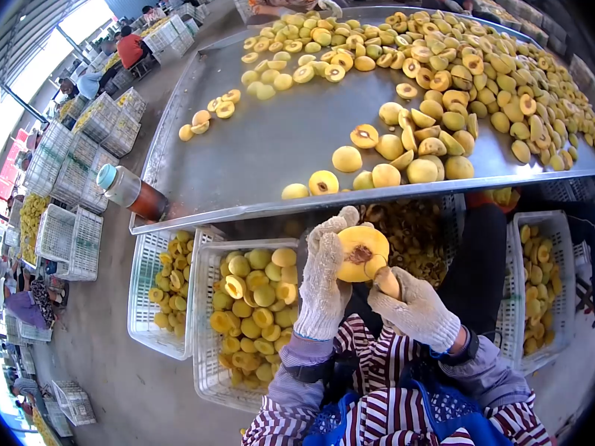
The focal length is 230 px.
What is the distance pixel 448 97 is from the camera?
18.50 inches

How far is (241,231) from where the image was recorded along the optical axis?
0.891 meters

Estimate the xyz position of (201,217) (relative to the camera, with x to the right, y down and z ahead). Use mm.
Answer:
(-231, -12, 517)

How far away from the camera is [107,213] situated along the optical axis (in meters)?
1.402

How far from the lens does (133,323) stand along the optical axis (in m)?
0.696

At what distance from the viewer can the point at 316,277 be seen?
10.09 inches

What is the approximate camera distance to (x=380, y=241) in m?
0.263

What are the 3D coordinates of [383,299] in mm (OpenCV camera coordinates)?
(101, 89, 245)

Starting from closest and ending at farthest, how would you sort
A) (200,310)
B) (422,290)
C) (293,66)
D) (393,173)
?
(422,290) → (393,173) → (200,310) → (293,66)

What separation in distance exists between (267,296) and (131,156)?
1.830 metres

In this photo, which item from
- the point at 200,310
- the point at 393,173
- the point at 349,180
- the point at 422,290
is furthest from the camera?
the point at 200,310

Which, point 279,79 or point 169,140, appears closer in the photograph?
point 279,79

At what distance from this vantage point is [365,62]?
1.971 feet

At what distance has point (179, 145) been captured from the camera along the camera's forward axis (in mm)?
738

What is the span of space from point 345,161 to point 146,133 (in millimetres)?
1951

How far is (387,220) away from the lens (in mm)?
740

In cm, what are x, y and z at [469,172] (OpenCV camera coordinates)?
(39.9, -11.5, 41.0)

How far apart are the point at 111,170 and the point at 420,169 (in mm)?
725

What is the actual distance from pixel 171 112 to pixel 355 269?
3.073 ft

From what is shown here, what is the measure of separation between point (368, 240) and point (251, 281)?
478 mm

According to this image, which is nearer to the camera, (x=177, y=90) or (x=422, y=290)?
(x=422, y=290)

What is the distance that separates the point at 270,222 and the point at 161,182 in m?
0.506

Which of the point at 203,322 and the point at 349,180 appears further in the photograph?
the point at 203,322
